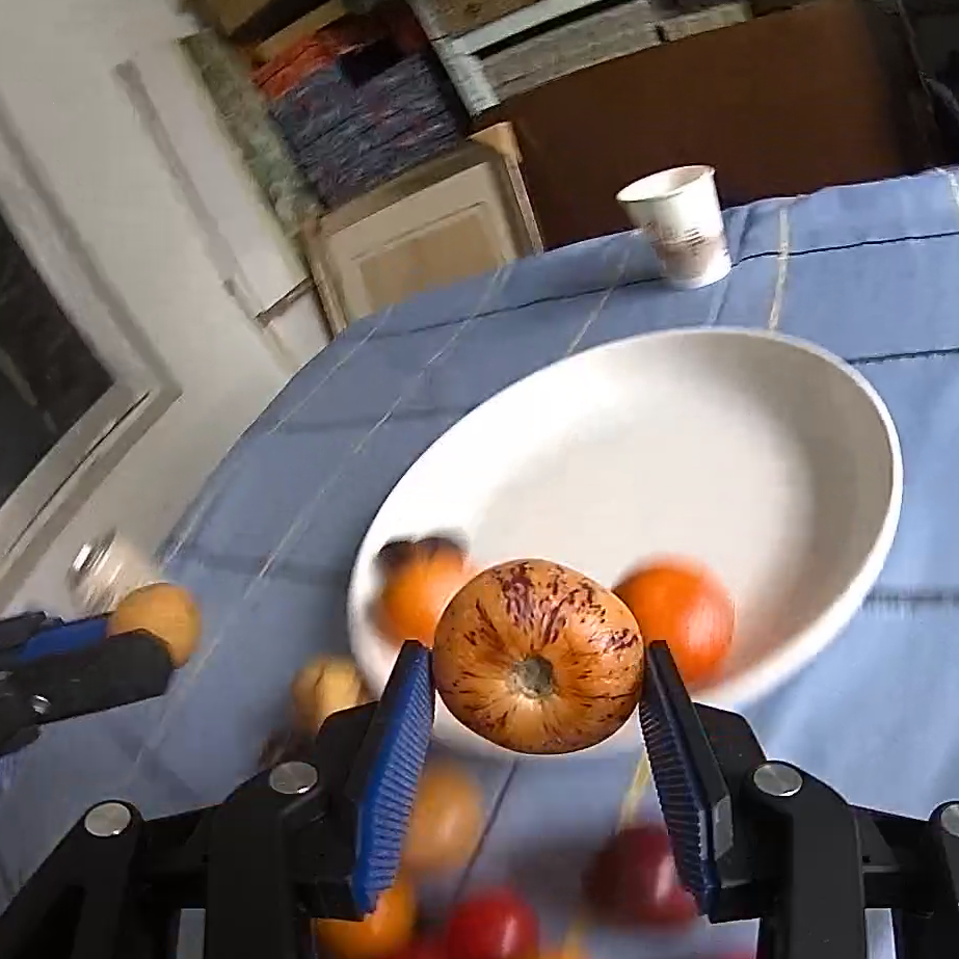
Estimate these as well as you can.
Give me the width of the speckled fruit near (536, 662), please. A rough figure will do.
Around 4 cm

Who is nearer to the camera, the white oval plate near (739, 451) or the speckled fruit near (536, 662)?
The speckled fruit

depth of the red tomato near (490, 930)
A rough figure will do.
Around 16 cm

